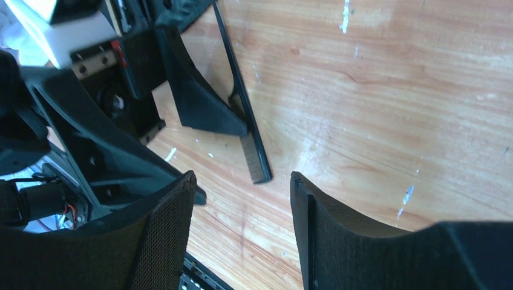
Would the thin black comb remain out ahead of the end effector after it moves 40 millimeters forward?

yep

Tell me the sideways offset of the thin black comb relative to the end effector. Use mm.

right: 9 millimeters

